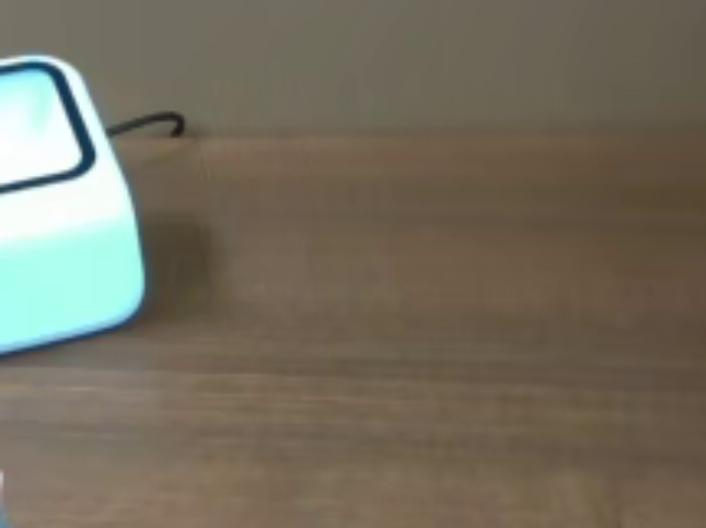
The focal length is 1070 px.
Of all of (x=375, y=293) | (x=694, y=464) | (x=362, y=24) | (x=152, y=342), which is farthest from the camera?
(x=362, y=24)

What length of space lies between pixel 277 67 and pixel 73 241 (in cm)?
22.3

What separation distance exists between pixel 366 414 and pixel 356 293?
0.084 m

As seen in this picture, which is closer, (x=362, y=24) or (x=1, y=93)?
(x=1, y=93)

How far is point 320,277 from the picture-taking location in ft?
1.575

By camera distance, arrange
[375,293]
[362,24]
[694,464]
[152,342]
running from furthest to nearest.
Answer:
[362,24] → [375,293] → [152,342] → [694,464]

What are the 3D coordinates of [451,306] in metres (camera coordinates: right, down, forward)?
(0.039, 0.018, 0.460)

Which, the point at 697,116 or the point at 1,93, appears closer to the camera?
the point at 1,93

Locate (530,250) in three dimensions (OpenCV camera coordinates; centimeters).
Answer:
(7.7, -0.6, 49.9)

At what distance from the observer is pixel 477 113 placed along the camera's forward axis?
2.024ft

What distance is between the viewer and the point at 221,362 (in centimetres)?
42.4

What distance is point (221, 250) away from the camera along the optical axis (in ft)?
1.646

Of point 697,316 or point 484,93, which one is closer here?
point 697,316

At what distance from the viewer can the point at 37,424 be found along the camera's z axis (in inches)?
15.36

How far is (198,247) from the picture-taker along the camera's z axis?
1.657 feet

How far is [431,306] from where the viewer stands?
460 mm

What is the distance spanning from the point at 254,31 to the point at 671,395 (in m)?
0.306

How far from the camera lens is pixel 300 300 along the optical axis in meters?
0.464

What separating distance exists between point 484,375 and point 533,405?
2.4 cm

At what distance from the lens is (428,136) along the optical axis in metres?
0.610

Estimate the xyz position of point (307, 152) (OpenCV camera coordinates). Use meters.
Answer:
(-0.028, -0.062, 0.597)

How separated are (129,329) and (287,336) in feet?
0.221

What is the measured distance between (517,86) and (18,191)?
0.303 metres
